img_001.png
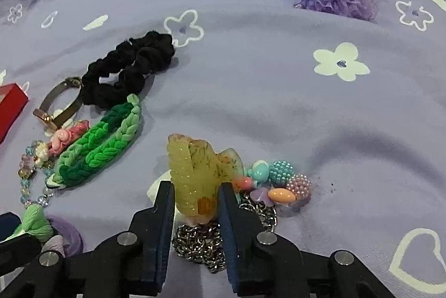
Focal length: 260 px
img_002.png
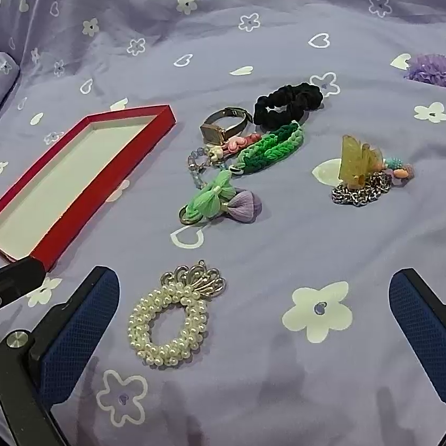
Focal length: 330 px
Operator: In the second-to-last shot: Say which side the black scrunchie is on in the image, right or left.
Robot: left
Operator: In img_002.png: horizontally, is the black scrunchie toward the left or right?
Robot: right
